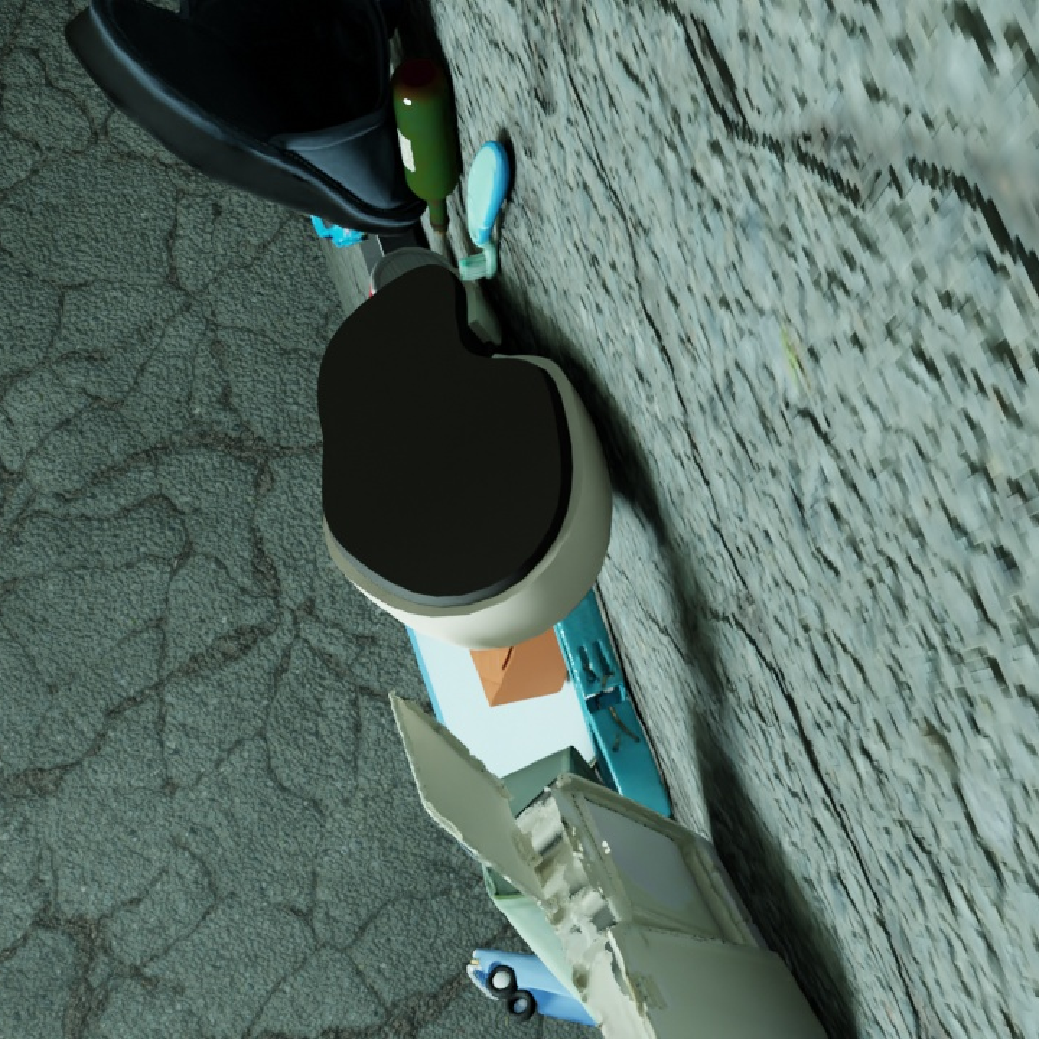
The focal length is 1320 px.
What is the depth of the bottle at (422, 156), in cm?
59.9
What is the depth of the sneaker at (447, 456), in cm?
57.4
